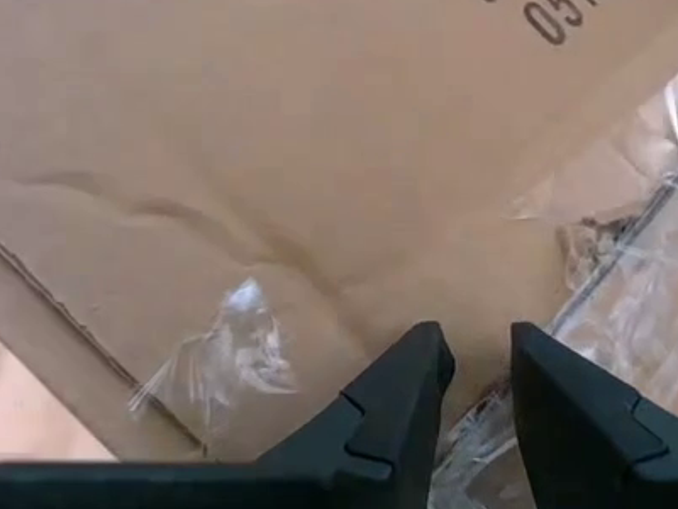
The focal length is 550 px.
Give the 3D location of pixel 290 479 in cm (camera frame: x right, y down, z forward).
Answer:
(-0.3, 1.4, 3.5)

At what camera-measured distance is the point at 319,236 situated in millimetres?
110

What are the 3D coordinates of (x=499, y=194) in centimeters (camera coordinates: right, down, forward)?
(3.4, -1.3, 11.3)

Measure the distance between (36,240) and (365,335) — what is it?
61mm

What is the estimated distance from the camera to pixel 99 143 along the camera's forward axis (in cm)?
11.4

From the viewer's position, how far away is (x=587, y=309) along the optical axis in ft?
0.352

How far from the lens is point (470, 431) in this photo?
4.03 inches

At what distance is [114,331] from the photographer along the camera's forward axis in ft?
0.342

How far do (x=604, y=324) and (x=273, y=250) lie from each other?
0.226 feet

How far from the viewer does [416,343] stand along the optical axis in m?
0.094

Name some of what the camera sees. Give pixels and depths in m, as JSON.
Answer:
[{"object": "box", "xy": [216, 136], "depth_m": 0.115}]

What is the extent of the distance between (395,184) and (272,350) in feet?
0.134

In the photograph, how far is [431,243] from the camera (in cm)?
11.1

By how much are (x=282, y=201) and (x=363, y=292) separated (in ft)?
0.080

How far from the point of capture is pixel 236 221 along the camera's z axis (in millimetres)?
111
